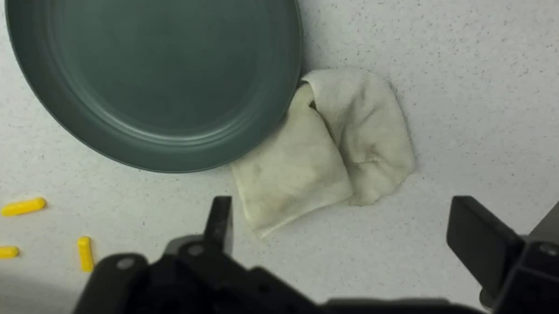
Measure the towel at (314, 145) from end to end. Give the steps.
Actual span ≈ 17.6 cm
Endpoints: (232, 170), (403, 119)
Span in the image = √((403 - 232)² + (170 - 119)²) = 178 px
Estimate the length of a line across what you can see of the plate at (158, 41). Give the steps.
Actual span ≈ 24.9 cm
Endpoints: (20, 66), (300, 66)
Span in the image = 300 - 20 = 280 px
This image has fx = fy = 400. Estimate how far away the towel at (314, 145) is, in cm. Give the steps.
Distance = focal length × actual span / span in the image = 400 × 17.6 / 178 = 39.6 cm
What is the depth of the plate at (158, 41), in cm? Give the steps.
Distance = focal length × actual span / span in the image = 400 × 24.9 / 280 = 35.6 cm
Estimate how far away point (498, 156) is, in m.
0.40
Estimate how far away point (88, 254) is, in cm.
51.0
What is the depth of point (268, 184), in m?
0.40
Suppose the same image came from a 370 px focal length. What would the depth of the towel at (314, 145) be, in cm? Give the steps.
Distance = focal length × actual span / span in the image = 370 × 17.6 / 178 = 36.6 cm
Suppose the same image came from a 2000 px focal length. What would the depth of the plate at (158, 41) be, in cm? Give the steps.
Distance = focal length × actual span / span in the image = 2000 × 24.9 / 280 = 177.9 cm
